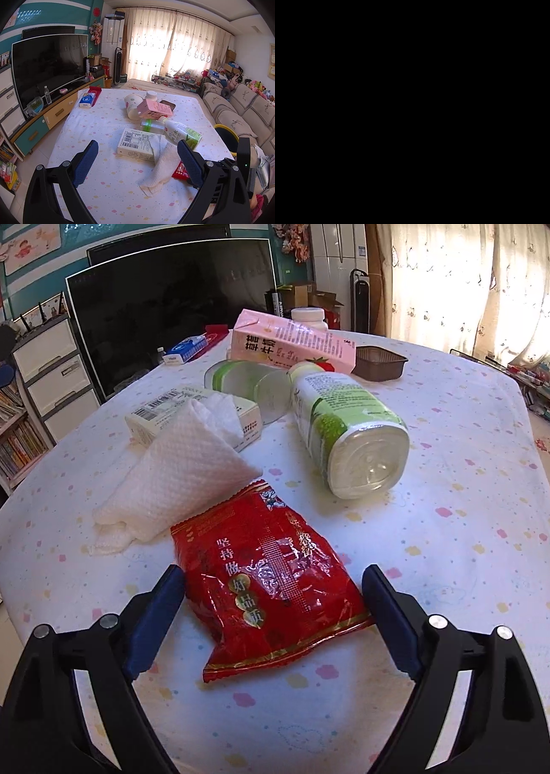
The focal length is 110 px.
- Find the distance between the paper cup at pixel column 132, row 107 and the camera. Answer in millimeters. Just the number.
= 354
- The tissue pack at pixel column 87, row 99 is how far from the camera (millimeters)? Just the number.
= 402
- Which object lies further away from the lens, the paper towel at pixel column 163, row 164 or the pink carton at pixel column 154, row 109?
= pink carton
